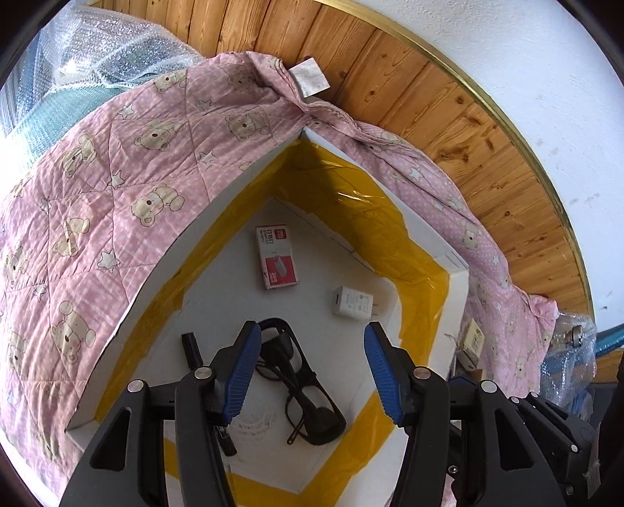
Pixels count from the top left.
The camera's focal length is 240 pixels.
Q1. At what distance from the camera does the spot at column 236, row 139 appear?
A: 69 cm
B: 30 cm
C: 46 cm
A1. B: 30 cm

Q2. How far away does the spot at column 337, row 136 sit from the point where this was shot?
A: 36 cm
B: 23 cm
C: 89 cm
D: 56 cm
A2. A: 36 cm

Q3. What distance separates the spot at column 231, row 302 from the camera?
A: 8 cm
B: 5 cm
C: 23 cm
D: 14 cm
A3. C: 23 cm

Q4. Say the depth of the spot at column 357, row 421.
A: 46 cm
B: 22 cm
C: 209 cm
D: 98 cm
A4. B: 22 cm

